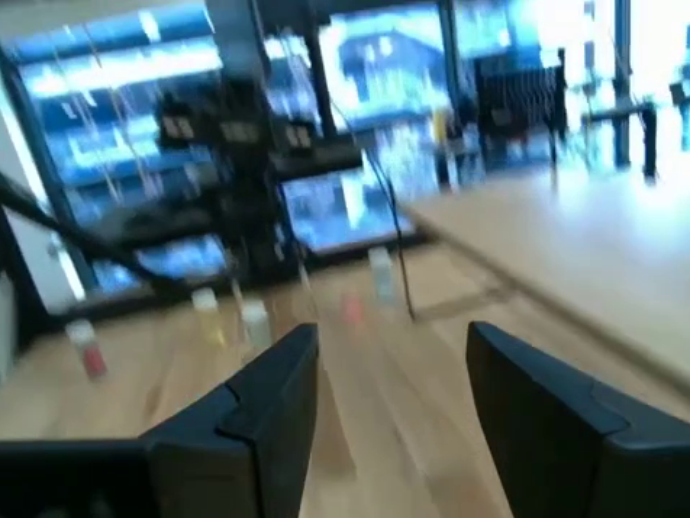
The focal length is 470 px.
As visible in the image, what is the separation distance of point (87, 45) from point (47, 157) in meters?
0.811

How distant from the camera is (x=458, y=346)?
49.1 centimetres

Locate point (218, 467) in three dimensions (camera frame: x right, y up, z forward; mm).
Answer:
(-13, -21, 48)

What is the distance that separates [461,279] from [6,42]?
12.061 feet

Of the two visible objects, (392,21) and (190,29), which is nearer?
(190,29)

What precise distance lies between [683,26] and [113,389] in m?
5.140

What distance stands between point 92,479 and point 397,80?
149.79 inches

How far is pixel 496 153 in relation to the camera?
7.799 ft

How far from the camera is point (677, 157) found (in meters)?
4.094

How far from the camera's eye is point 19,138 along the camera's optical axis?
3097 millimetres

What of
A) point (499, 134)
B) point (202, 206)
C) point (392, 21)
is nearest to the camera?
point (202, 206)

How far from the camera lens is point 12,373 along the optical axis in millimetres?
618

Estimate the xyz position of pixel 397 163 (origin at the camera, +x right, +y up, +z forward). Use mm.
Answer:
(379, 679, 3327)

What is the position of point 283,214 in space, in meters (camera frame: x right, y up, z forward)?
(-0.099, 0.073, 0.768)

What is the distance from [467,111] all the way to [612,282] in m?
2.329

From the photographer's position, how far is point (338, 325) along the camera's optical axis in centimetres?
58.3

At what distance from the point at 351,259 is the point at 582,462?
0.728m

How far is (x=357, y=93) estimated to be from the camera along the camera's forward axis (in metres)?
3.543

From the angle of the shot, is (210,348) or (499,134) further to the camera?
(499,134)

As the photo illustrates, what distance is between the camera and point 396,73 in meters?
3.546

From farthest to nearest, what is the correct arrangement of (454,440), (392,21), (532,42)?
(532,42) > (392,21) > (454,440)

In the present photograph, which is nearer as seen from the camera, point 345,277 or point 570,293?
point 570,293

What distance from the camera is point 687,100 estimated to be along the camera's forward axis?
8.445 ft
